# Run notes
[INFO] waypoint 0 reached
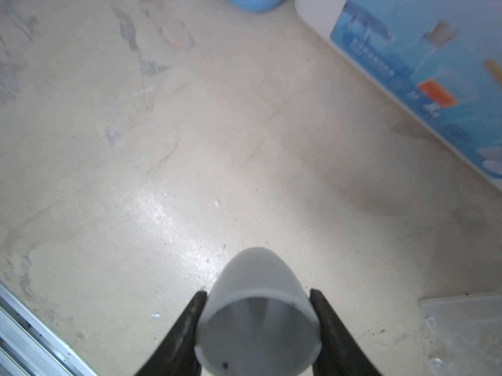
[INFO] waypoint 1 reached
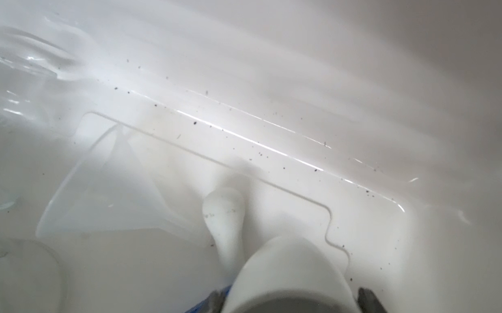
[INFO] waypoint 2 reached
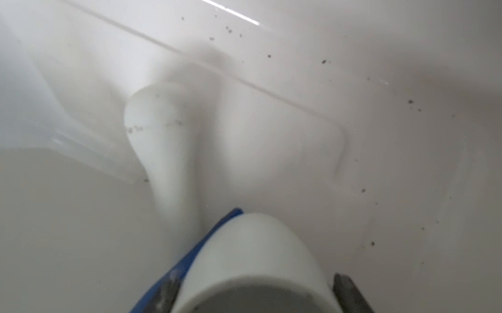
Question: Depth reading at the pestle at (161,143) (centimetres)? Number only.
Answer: 12

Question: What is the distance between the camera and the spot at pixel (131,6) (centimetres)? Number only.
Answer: 11

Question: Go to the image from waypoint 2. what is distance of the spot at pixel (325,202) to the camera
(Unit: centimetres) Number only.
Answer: 12

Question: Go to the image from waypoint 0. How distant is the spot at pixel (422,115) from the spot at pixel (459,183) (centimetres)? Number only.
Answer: 8

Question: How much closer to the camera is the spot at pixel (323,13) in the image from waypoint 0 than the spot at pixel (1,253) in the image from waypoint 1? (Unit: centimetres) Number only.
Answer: 4

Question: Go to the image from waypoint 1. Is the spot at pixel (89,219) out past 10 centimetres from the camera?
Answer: yes

